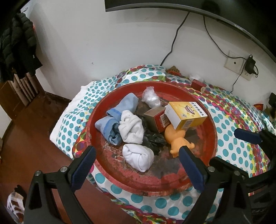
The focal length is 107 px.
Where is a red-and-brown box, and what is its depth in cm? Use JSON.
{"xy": [155, 117], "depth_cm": 22.0}
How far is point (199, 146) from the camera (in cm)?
23.1
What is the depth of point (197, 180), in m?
0.063
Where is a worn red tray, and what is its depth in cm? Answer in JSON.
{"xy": [155, 179], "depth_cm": 19.0}
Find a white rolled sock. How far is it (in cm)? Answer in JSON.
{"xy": [138, 158], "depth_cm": 17.7}
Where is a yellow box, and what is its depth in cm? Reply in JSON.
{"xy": [185, 114], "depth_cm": 18.7}
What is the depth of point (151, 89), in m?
0.303
